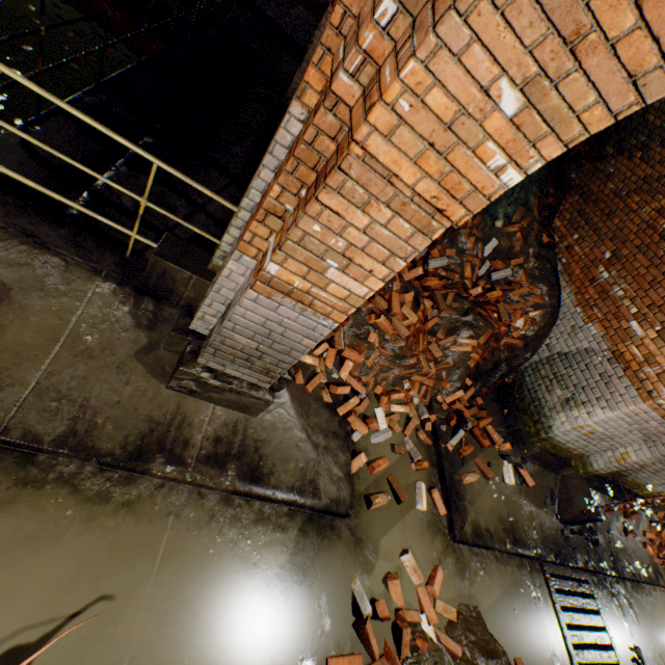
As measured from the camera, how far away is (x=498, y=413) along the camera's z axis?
18.7ft

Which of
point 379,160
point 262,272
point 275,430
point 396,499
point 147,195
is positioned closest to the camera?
point 379,160

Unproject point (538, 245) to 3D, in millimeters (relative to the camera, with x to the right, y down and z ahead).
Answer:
(3511, -1477, 5660)

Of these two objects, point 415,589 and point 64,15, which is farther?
point 64,15

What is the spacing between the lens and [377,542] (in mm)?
3545

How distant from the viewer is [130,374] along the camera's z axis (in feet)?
9.09

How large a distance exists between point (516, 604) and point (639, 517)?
17.1ft

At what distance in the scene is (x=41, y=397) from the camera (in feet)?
7.81

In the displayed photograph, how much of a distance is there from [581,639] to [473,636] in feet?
8.15

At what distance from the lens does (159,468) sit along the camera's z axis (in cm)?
260

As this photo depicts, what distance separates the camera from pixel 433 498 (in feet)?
14.1

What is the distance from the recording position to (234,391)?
2885mm

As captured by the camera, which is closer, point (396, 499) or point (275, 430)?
point (275, 430)

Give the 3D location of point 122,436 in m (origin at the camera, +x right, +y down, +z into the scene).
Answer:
(-1.62, 0.80, 2.55)

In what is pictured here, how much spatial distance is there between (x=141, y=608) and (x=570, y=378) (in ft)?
19.3

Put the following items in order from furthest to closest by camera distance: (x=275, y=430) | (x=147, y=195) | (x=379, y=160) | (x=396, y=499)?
1. (x=396, y=499)
2. (x=275, y=430)
3. (x=147, y=195)
4. (x=379, y=160)

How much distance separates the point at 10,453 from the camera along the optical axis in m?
2.24

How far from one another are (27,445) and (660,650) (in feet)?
31.6

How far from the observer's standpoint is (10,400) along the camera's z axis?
2279 mm

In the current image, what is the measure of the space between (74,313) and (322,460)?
2.61 meters

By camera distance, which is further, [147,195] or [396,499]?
[396,499]

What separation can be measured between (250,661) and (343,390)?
8.15 ft

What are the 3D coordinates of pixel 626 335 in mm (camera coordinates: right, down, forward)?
(4200, 37, 4758)
